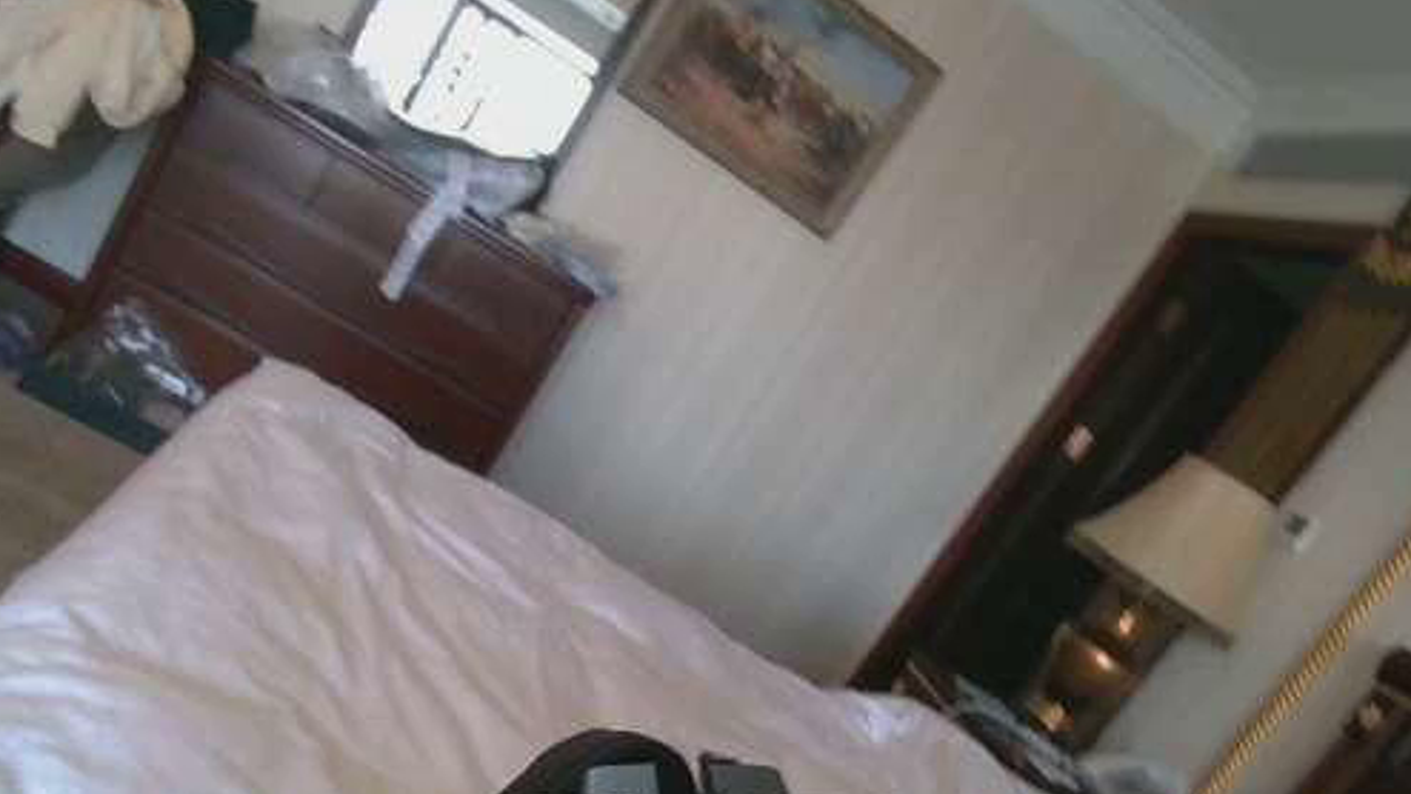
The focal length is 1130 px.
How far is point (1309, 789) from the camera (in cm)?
220.8
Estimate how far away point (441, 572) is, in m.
1.27
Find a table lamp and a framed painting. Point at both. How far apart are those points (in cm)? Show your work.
Table lamp: pixel (1178, 549), depth ~ 248.9 cm
Framed painting: pixel (761, 64), depth ~ 339.9 cm
Difference across the image ~ 167.0 cm
Depth difference = 339.9 - 248.9 = 91.0 cm
Distance = sqrt(difference across the image**2 + depth difference**2) = sqrt(167.0**2 + 91.0**2) = 190.2 cm
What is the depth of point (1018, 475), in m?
3.82
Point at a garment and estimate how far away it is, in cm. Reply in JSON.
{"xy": [107, 41], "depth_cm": 248.6}
